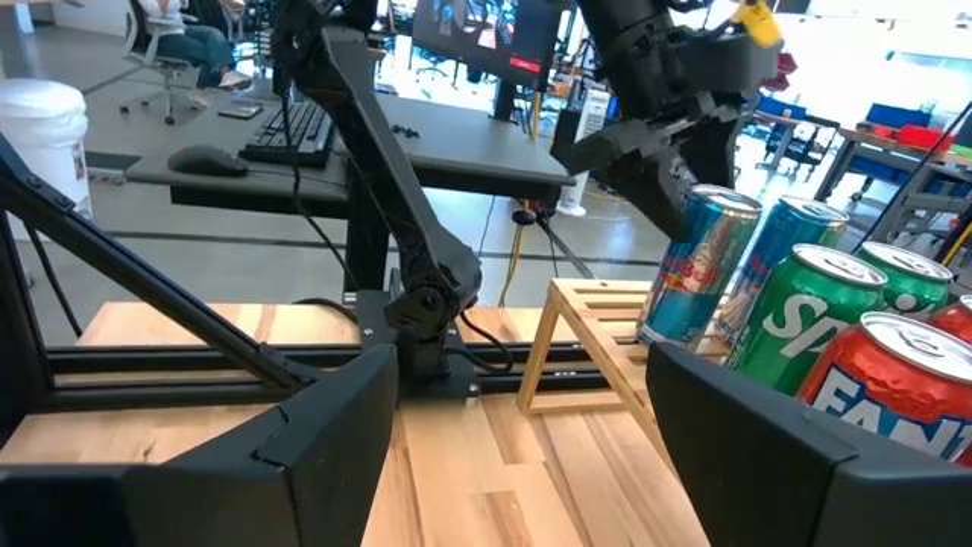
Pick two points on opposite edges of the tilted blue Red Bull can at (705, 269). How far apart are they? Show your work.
Real size ≈ 4.9 cm
Edges: (665, 253), (728, 279)
Size in the image = √((728 − 665)² + (279 − 253)²) = 68 px
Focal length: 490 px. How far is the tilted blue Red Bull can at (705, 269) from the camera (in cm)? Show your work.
Depth = focal length × real size ÷ size in the image = 490 × 4.9 ÷ 68 = 35.3 cm
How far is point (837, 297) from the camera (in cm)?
28.7
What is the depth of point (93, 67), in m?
3.909
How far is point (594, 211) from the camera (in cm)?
375.8
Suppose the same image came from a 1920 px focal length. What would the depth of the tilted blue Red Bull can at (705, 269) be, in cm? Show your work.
Depth = focal length × real size ÷ size in the image = 1920 × 4.9 ÷ 68 = 138.4 cm
